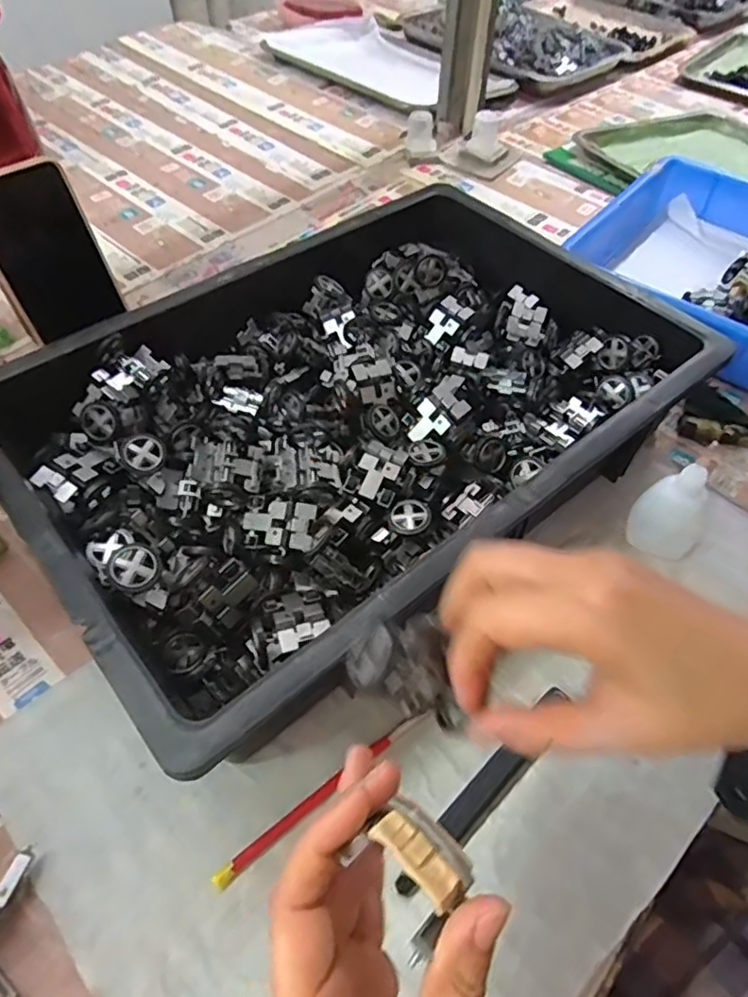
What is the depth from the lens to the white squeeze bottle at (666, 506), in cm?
41.0
